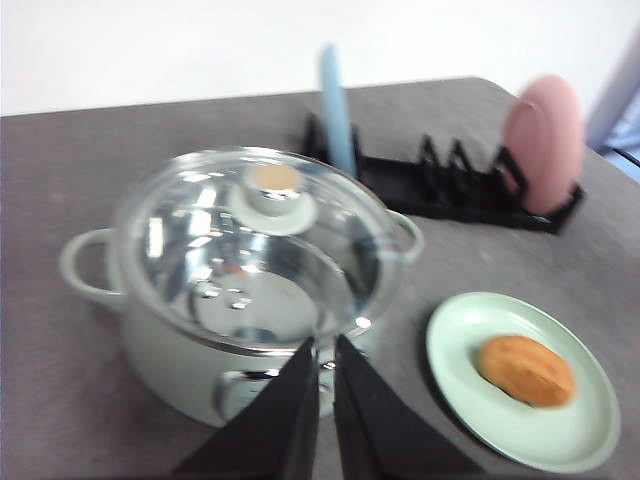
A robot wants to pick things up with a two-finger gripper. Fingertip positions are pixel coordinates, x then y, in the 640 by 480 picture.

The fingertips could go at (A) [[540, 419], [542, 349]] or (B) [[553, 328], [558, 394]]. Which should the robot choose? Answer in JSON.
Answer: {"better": "A", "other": "finger_hits_object"}

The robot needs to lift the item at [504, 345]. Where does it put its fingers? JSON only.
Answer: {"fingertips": [[493, 392], [505, 330]]}

